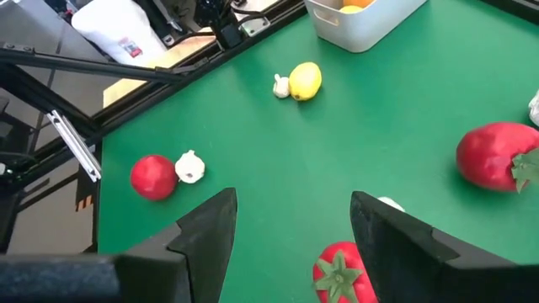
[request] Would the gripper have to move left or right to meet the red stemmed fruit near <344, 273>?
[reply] Right
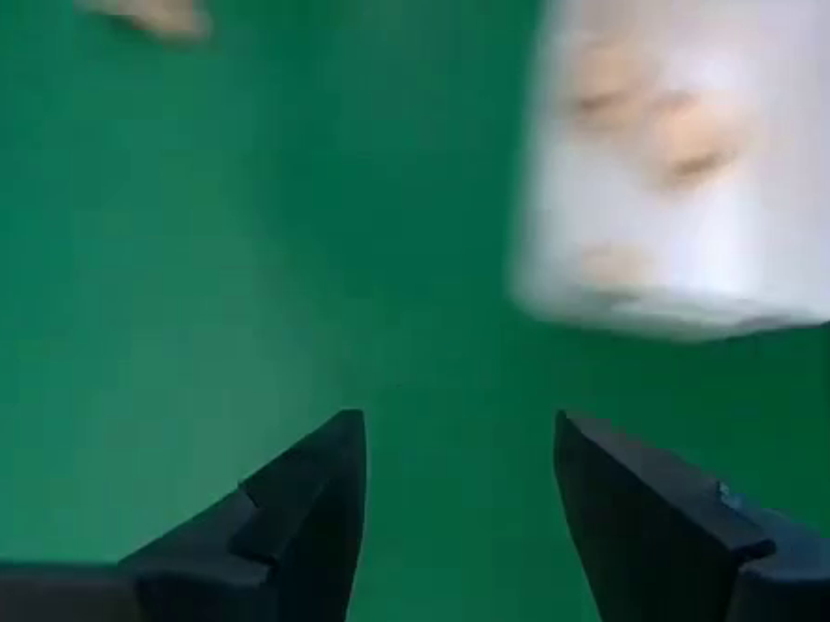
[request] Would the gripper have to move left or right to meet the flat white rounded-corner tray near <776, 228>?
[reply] Right
